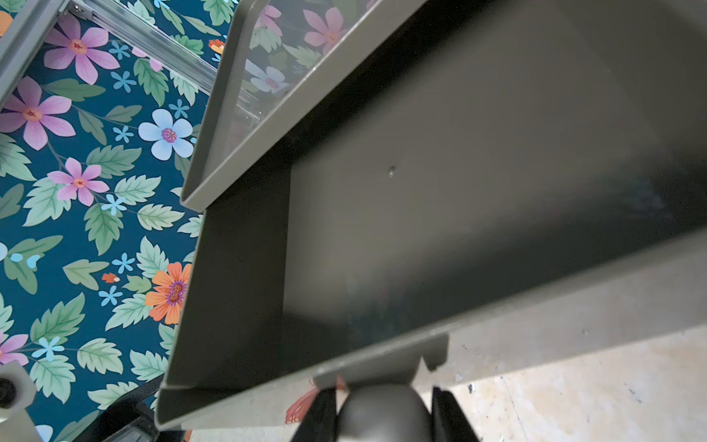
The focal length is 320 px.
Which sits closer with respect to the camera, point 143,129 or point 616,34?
point 616,34

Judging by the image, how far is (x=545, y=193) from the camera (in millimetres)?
95

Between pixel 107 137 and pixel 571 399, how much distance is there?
0.73 metres

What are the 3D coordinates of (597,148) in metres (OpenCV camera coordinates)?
(0.069, -0.019, 0.087)

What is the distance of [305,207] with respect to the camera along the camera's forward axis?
175mm

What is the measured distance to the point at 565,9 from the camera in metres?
0.10

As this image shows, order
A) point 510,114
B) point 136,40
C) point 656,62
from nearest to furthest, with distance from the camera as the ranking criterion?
point 656,62
point 510,114
point 136,40

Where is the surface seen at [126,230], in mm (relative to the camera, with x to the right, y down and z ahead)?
(-402, 15, 603)

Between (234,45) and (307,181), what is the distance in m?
0.13

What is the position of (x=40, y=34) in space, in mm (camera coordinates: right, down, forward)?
(-465, -257, 517)

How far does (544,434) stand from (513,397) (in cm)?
2.6

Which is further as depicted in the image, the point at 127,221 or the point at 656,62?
the point at 127,221

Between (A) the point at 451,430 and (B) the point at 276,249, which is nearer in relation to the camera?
(A) the point at 451,430

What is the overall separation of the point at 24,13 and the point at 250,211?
60.0 cm

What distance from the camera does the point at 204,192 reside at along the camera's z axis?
16.4 centimetres

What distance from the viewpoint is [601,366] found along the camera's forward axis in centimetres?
19.3

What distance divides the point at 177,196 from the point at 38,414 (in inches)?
14.55

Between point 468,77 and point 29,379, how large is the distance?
0.33m

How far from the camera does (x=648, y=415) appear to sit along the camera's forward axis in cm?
17.1

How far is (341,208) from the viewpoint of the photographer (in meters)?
0.16

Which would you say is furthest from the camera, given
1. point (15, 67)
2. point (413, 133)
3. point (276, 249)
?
point (15, 67)

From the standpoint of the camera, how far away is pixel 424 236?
121 mm

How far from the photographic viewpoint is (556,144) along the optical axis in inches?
3.78
